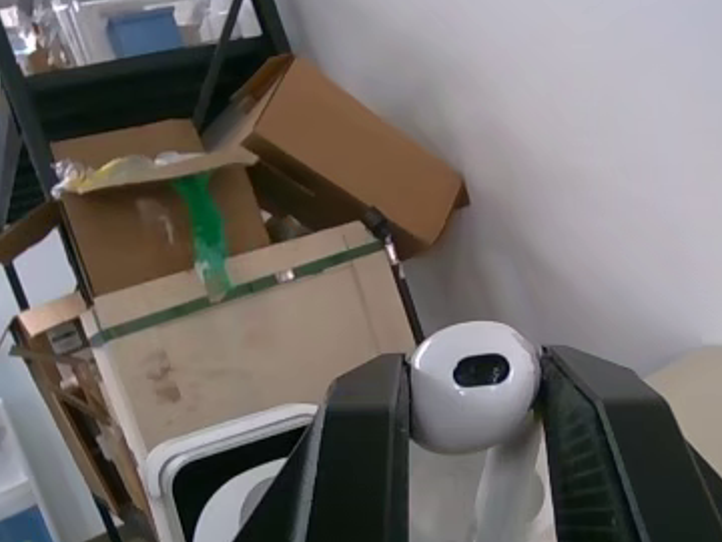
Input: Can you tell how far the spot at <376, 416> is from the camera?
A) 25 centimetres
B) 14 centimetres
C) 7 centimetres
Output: C) 7 centimetres
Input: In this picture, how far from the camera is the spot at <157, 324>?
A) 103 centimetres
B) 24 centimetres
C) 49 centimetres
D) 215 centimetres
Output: A) 103 centimetres
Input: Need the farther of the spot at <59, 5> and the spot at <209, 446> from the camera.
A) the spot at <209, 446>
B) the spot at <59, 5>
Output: B) the spot at <59, 5>
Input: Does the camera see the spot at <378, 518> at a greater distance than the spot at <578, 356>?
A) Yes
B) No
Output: B) No
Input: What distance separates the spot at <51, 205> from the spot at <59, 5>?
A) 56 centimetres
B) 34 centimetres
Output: A) 56 centimetres
